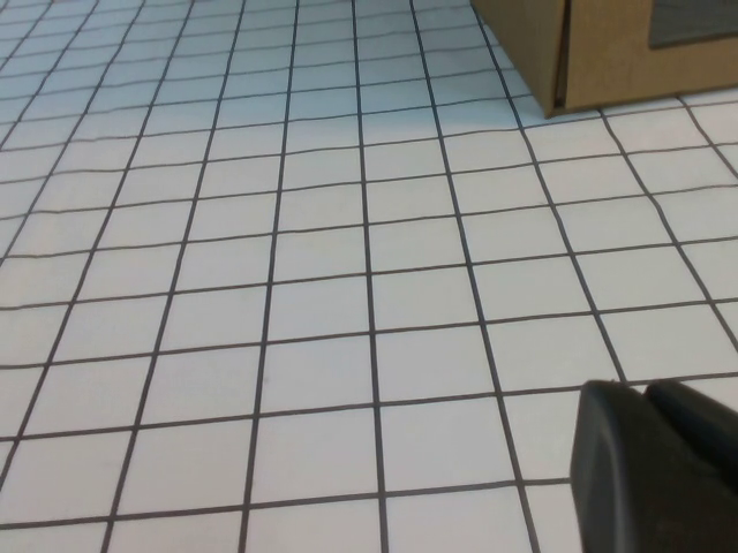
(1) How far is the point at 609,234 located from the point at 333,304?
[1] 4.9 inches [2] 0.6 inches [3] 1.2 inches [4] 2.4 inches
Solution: 1
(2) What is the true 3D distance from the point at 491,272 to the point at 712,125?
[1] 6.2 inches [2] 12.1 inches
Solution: 1
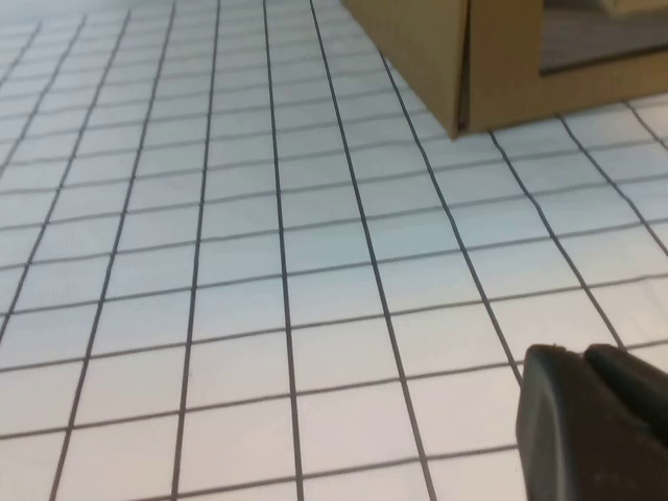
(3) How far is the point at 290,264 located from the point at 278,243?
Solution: 0.7 inches
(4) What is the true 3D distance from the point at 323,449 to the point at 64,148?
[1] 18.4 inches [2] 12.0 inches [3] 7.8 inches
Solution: 2
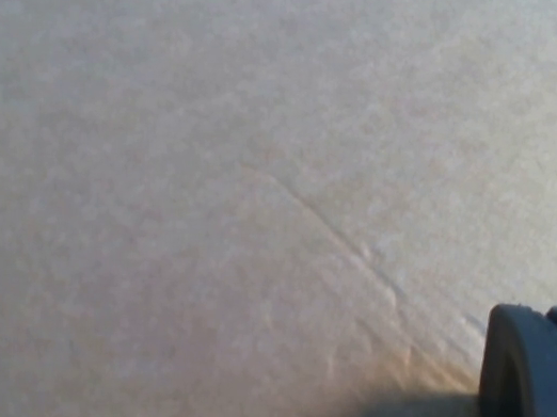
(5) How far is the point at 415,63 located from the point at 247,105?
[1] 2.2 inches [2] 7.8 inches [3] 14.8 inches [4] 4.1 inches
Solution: 1
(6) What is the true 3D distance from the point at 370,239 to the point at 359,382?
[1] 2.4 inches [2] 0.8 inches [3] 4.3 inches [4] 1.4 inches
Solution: 4
